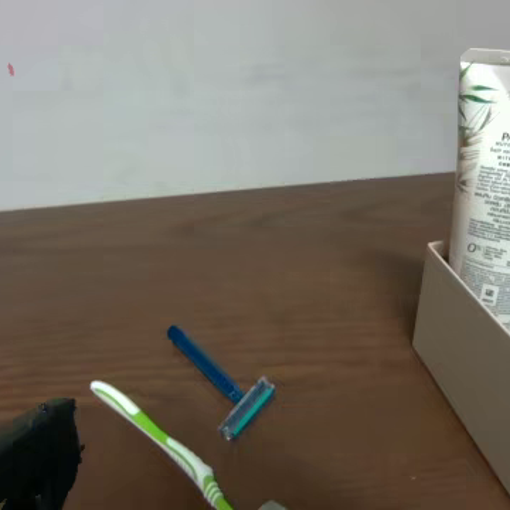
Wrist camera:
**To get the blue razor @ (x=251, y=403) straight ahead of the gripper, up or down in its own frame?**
It's down in the gripper's frame.

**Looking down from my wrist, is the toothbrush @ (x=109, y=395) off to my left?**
Yes

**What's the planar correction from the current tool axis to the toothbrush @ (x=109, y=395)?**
Go 12 cm left and 15 cm down.

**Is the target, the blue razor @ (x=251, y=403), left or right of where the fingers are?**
Confirmed: left.

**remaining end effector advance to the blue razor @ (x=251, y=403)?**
Around 16 cm forward.

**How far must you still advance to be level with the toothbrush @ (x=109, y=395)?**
16 cm ahead.

